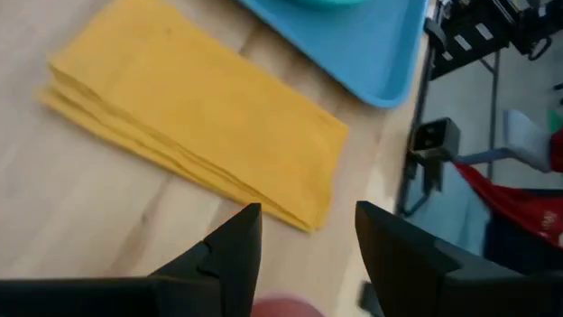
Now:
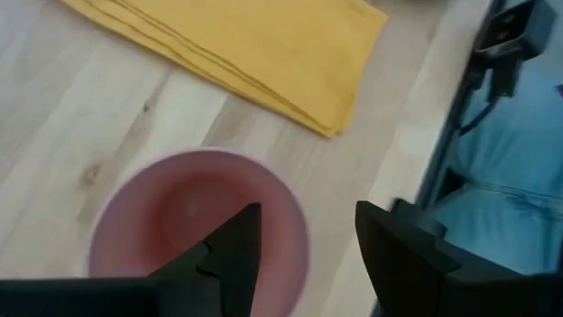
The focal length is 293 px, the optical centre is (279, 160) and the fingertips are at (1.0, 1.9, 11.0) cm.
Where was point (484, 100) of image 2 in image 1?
[419, 190]
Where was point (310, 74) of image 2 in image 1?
[292, 177]
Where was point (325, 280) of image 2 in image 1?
out of view
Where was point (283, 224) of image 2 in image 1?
out of view
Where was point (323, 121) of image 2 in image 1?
[304, 219]
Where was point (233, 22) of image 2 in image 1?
[226, 133]
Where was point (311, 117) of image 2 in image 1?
[294, 216]
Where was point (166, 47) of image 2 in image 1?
[167, 158]
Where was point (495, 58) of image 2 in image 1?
[425, 159]
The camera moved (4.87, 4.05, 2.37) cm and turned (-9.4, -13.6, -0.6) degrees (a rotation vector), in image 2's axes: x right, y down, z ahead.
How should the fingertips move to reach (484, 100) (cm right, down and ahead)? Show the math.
Match in image 1: (419, 190)
Lens distortion: small
With the camera's turn undone = (419, 190) rotated by (9.4, 13.6, 0.6) degrees = (517, 145)
Disparity in y = 145 - 100 = 45 px
Pixels from centre = 145 - 160 = -15 px
Depth = (focal length · move down - pixels from centre · move ahead) / disparity = (293 · 4.05 - (-15) · 2.37) / 45 = (1186.65 - (-35.55)) / 45 = 1222.2 / 45 = 27.2 cm
Right of the camera ≈ 19.2 cm
Down from the camera ≈ -5.7 cm
From the fingertips = (right, down, depth) - fingertips = (19.2, -5.7, 27.2) - (1.0, 1.9, 11.0) = (18.2, -7.6, 16.2) cm
If I closed now, would that point be between the fingertips? no
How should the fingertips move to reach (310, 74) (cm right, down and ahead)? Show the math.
Match in image 1: (292, 177)
Lens distortion: small
With the camera's turn undone = (292, 177) rotated by (9.4, 13.6, 0.6) degrees = (364, 129)
Disparity in y = 129 - 74 = 55 px
Pixels from centre = 129 - 160 = -31 px
Depth = (focal length · move down - pixels from centre · move ahead) / disparity = (293 · 4.05 - (-31) · 2.37) / 55 = (1186.65 - (-73.47)) / 55 = 1260.12 / 55 = 22.9 cm
Right of the camera = (x - centre x) · depth / focal length = (310 - 279) · 22.9 / 293 = 2.4 cm
Down from the camera = (y - centre y) · depth / focal length = (74 - 160) · 22.9 / 293 = -6.7 cm
From the fingertips = (right, down, depth) - fingertips = (2.4, -6.7, 22.9) - (1.0, 1.9, 11.0) = (1.4, -8.6, 11.9) cm
If I closed now, would that point be between the fingertips? no
